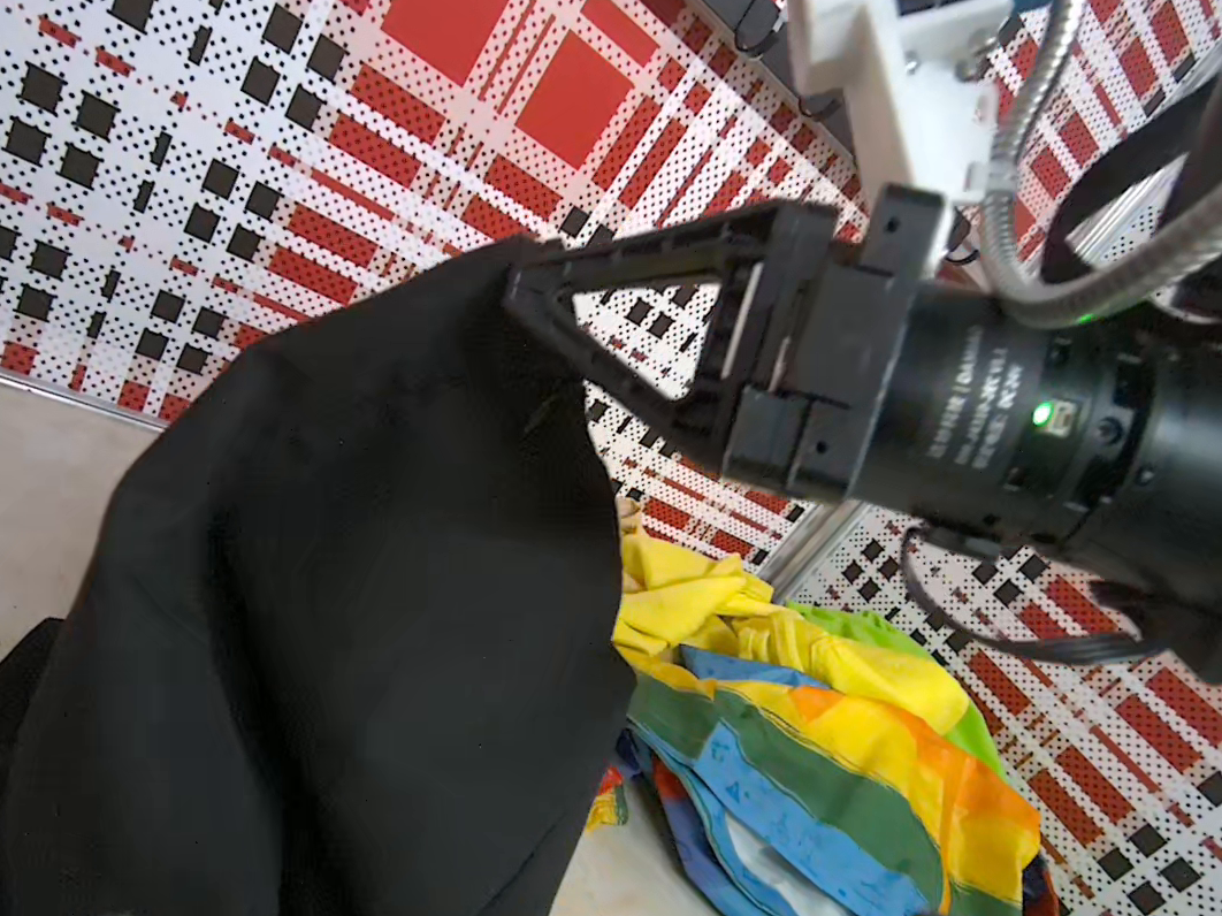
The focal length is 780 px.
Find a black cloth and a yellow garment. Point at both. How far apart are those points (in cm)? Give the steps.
Black cloth: at (290, 755), depth ≈ 25.0 cm
Yellow garment: at (697, 602), depth ≈ 71.5 cm
Gap in the image plane ≈ 24.0 cm
Depth gap = 71.5 − 25.0 = 46.5 cm
Straight-line distance = √(gap in the image plane² + depth gap²) = √(24.0² + 46.5²) = 52.3 cm
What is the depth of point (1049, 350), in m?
0.174
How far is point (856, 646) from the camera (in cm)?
71.1
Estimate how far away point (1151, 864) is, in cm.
66.5
